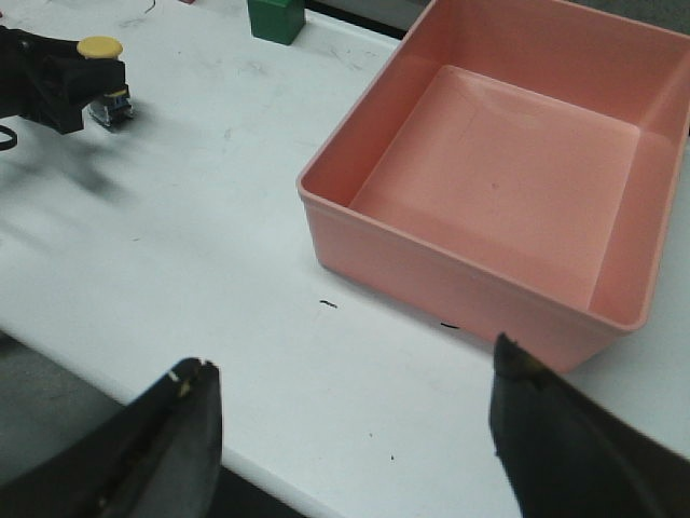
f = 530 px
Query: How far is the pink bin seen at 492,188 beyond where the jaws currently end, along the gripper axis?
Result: 38.7 cm
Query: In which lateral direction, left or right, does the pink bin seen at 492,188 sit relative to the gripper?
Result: right
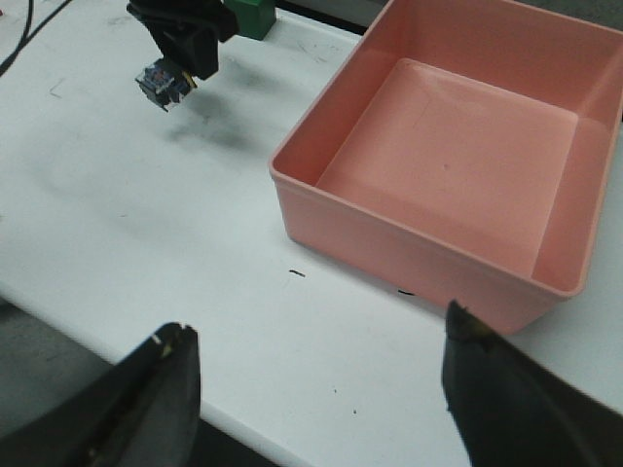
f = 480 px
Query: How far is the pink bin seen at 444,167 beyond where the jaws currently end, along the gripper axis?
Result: 38.9 cm
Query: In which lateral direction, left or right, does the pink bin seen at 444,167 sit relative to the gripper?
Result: right
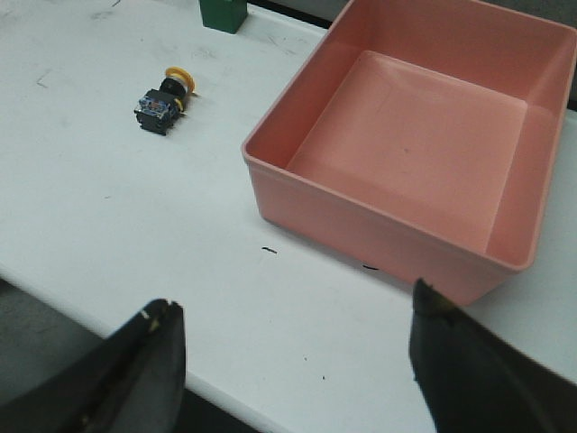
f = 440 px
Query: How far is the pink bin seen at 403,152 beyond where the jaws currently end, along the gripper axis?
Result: 39.1 cm
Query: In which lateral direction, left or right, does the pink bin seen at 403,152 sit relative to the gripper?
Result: right
